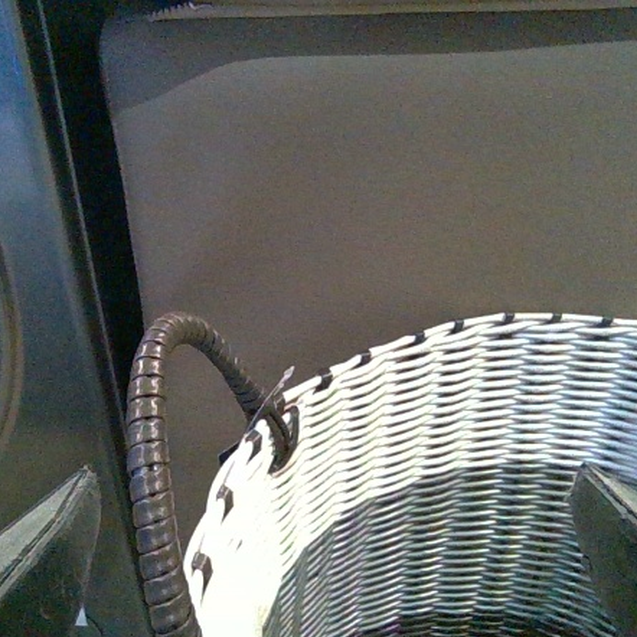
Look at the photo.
**Compute the lateral displacement of the woven basket at <463, 434> from the center of the fingertips. [mm]**
120mm to the right

**Could you tell me how far to the left or right the dark wrapped handle at <162, 477> is from the fingers, in mm?**
39mm to the left

**How far should I advance the hand so its fingertips are level with the woven basket at <463, 434>, in mm?**
~236mm

